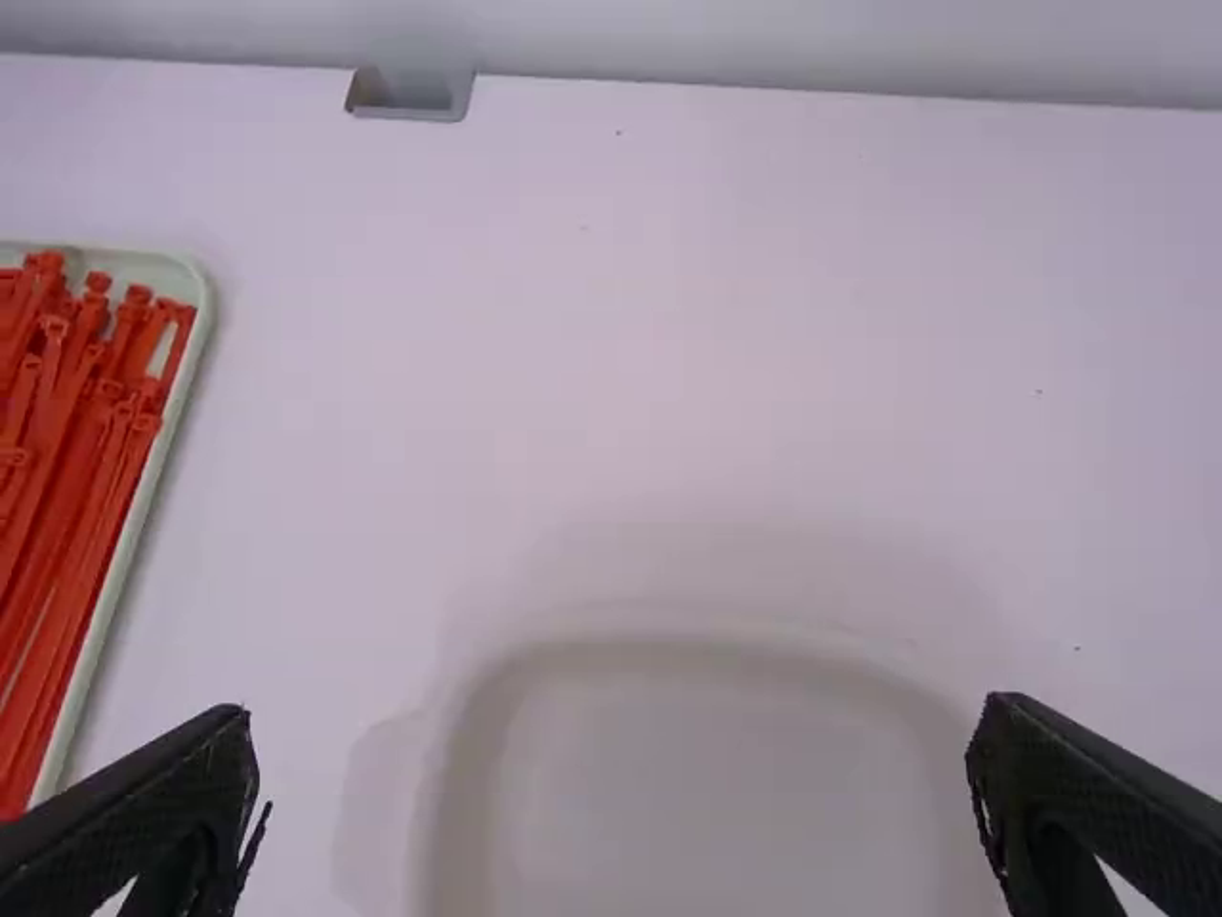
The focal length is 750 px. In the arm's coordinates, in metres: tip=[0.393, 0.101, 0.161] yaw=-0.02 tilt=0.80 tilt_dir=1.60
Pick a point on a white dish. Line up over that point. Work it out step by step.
White dish: pixel (707, 767)
Where the gripper would land: (649, 737)
Error right in the picture ≈ 0.021 m
Error up in the picture ≈ -0.011 m
Picture right, in the arm's axes = (cos(yaw), sin(yaw)) = (cos(-0.02), sin(-0.02)) = (1.000, -0.020)
Picture up, in the arm's axes = (-sin(yaw), cos(yaw)) = (0.020, 1.000)
Move = error right · picture right + error up · picture up = 0.021 · (1.000, -0.020) + (-0.011) · (0.020, 1.000) = (0.021, -0.011) m
Goal = tip + move = (0.393, 0.101) + (0.021, -0.011) = (0.414, 0.090) m
Distance to move = √(0.021² + (-0.011)²) = 0.024 m
Lined up to begin with (within 0.02 m)? 0.024 ≥ 0.02, so no
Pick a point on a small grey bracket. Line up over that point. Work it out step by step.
Small grey bracket: pixel (411, 92)
Where the gripper would land: (649, 737)
Error right in the picture ≈ -0.119 m
Error up in the picture ≈ 0.324 m
Picture right, in the arm's axes = (cos(yaw), sin(yaw)) = (cos(-0.02), sin(-0.02)) = (1.000, -0.020)
Picture up, in the arm's axes = (-sin(yaw), cos(yaw)) = (0.020, 1.000)
Move = error right · picture right + error up · picture up = -0.119 · (1.000, -0.020) + 0.324 · (0.020, 1.000) = (-0.113, 0.326) m
Goal = tip + move = (0.393, 0.101) + (-0.113, 0.326) = (0.280, 0.427) m
Distance to move = √((-0.113)² + 0.326²) = 0.345 m
Lined up to begin with (within 0.02 m)? 0.345 ≥ 0.02, so no
